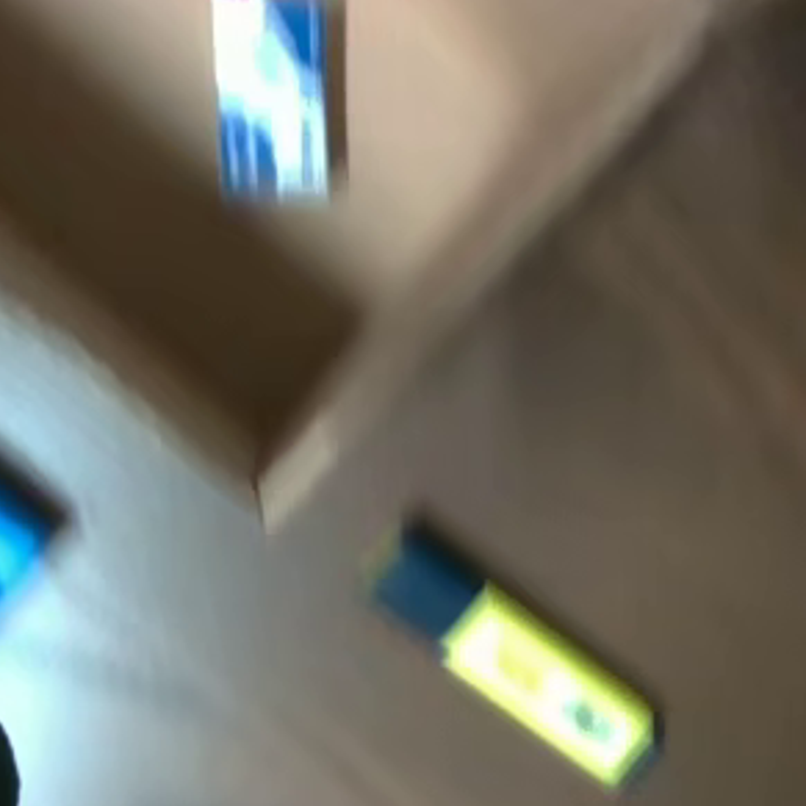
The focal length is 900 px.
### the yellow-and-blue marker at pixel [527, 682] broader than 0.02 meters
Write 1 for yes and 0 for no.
1

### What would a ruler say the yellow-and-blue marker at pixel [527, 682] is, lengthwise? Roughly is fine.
0.11 meters

